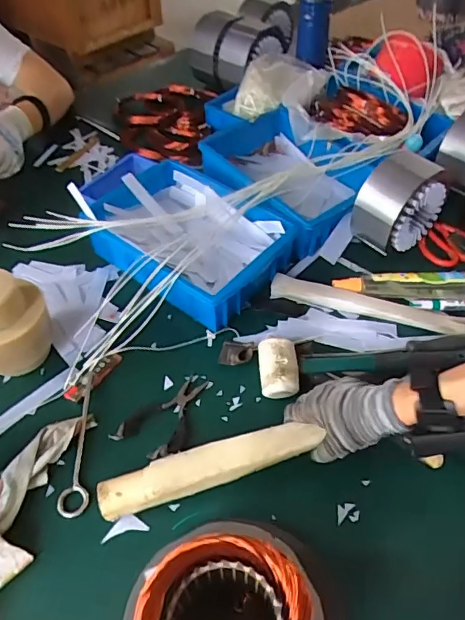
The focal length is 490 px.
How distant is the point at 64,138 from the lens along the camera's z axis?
100.6cm

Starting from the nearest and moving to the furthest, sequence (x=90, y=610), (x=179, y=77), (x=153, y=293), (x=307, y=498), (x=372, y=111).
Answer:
(x=90, y=610), (x=307, y=498), (x=153, y=293), (x=372, y=111), (x=179, y=77)

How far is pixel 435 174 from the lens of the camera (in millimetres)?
703

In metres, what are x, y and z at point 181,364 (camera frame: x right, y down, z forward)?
(-0.067, 0.074, 0.660)

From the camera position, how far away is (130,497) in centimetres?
51.7

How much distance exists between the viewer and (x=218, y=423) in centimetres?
60.7

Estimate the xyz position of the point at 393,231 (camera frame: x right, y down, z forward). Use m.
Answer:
(0.238, -0.116, 0.725)

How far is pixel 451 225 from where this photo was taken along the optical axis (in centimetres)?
83.5

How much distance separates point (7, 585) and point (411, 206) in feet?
2.215

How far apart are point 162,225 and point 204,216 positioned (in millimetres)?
68

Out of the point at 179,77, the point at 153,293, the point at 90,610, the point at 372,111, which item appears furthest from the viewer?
the point at 179,77

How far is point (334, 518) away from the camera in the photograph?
53.0 cm

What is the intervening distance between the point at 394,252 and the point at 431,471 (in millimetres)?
336

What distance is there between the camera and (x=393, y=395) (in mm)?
475

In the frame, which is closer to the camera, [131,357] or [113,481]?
[113,481]

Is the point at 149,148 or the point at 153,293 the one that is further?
the point at 149,148

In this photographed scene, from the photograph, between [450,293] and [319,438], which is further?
[450,293]

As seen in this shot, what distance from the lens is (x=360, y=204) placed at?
2.432 ft

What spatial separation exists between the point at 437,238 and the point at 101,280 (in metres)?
0.541

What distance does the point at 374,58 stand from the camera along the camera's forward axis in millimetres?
979

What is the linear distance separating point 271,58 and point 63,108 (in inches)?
16.82

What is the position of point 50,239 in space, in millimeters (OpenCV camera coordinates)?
(-286, -110, 792)

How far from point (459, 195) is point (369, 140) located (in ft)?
0.593
